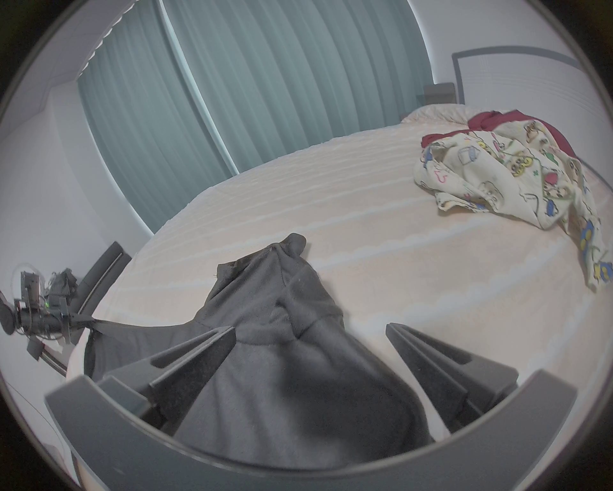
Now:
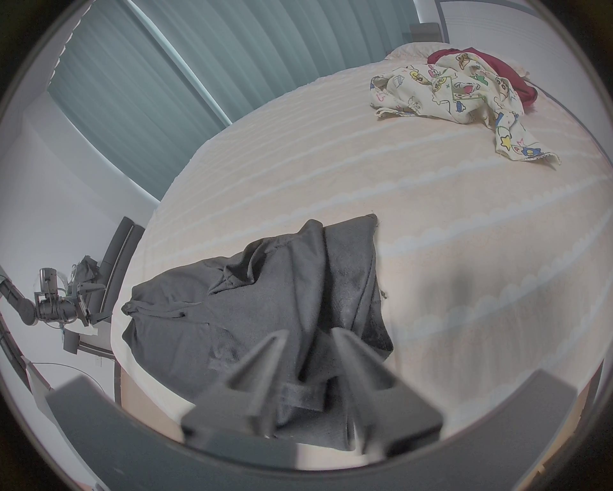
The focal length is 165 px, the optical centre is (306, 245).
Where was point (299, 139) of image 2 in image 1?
[312, 226]
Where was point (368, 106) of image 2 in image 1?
[412, 184]
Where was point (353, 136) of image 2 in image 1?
[408, 247]
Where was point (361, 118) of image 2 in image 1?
[411, 206]
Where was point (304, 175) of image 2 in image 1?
hidden
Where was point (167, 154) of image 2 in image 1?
[170, 190]
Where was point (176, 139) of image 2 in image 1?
[181, 177]
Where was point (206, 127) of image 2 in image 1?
[212, 172]
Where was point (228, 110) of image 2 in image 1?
[237, 159]
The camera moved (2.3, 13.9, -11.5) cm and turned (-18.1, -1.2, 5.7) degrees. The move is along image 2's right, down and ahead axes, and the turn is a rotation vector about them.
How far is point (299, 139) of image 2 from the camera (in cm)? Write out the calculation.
Same point in image 1: (312, 226)
Lens distortion: too large to triangulate
Estimated depth: about 33.8 cm
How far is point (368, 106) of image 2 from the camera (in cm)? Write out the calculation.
Same point in image 1: (412, 184)
Lens distortion: too large to triangulate
Estimated depth: about 30.6 cm
